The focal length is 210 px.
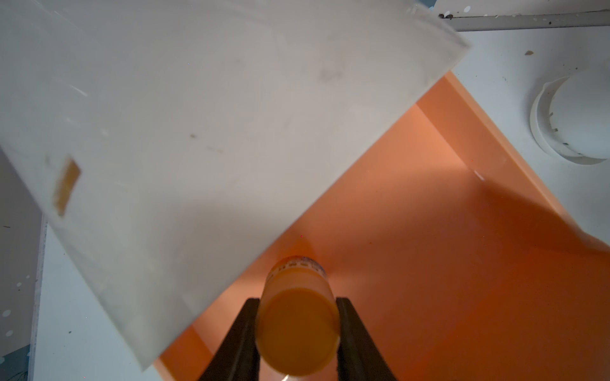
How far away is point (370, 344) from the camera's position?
0.067m

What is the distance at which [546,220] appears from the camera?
10.6 cm

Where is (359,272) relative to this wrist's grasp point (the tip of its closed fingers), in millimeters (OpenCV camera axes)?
(33, -4, 27)

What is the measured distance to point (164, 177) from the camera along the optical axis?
0.079 meters

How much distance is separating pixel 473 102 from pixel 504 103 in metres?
0.319

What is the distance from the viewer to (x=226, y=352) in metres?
0.065

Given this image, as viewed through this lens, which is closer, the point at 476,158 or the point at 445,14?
the point at 476,158

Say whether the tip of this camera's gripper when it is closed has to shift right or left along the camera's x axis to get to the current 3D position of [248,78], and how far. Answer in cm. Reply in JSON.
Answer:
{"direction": "left", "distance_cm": 1.9}

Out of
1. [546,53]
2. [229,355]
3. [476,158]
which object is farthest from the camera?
[546,53]

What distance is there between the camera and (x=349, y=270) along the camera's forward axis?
0.122 metres

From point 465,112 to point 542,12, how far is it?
1.512ft

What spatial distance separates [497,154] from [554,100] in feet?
1.012

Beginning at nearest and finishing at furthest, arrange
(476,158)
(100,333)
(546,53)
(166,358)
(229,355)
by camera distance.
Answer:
(229,355)
(166,358)
(476,158)
(100,333)
(546,53)

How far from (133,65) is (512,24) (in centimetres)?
51.6

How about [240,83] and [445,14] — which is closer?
[240,83]

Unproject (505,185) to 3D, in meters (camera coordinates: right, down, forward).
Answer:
(0.109, 0.000, 0.114)

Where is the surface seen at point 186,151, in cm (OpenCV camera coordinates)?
(-4.2, -1.2, 7.8)

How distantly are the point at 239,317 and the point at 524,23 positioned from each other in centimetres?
54.5

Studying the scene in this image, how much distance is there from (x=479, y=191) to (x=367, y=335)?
0.109 meters

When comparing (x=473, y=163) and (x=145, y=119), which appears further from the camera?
(x=473, y=163)

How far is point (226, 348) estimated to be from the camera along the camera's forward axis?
0.218ft

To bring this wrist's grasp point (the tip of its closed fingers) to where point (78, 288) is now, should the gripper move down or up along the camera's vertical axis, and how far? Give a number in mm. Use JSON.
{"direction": "down", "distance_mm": 84}

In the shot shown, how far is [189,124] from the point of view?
78mm

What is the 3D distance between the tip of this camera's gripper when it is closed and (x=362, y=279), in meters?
0.044

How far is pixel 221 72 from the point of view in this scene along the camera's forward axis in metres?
0.077

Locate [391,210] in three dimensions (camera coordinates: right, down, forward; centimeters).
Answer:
(5.3, 1.3, 12.5)

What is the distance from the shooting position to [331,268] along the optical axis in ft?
0.400
